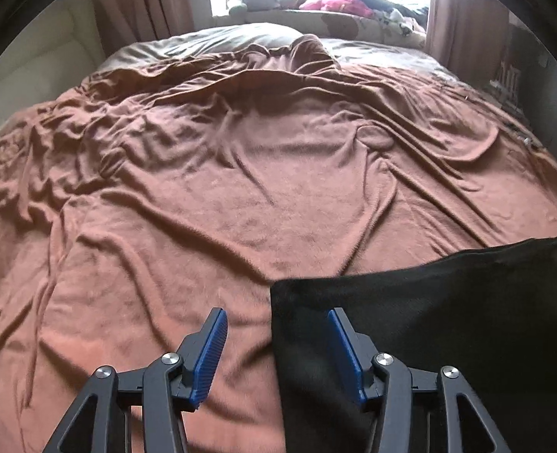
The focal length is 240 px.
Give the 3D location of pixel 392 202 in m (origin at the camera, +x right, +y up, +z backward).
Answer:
(0.116, 0.026, -0.220)

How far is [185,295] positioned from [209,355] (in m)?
0.09

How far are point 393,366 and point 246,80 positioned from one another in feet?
1.26

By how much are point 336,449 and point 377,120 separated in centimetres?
37.3

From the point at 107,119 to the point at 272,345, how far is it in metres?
0.44

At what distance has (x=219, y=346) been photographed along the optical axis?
9.5 cm

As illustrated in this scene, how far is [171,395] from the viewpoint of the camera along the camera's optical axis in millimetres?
54

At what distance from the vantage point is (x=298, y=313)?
0.14m

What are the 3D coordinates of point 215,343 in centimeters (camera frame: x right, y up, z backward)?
(-2.7, -5.0, -9.0)

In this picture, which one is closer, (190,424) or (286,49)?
(190,424)

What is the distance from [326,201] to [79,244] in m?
0.27

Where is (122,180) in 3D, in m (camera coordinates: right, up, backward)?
(-0.202, 0.065, -0.256)

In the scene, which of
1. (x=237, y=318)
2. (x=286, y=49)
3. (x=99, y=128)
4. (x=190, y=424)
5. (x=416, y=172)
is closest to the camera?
(x=190, y=424)

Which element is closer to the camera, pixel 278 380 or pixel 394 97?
pixel 278 380

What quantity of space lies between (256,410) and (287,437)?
0.03 meters

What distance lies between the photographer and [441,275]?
0.491 ft

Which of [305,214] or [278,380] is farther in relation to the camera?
[305,214]

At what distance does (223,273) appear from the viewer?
6.75 inches

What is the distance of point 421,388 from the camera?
2.25 inches

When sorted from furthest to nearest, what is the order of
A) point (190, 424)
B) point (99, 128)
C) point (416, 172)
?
point (99, 128) → point (416, 172) → point (190, 424)

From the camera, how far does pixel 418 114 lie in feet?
1.03

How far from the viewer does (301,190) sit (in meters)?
0.23

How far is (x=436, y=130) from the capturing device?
1.000 feet
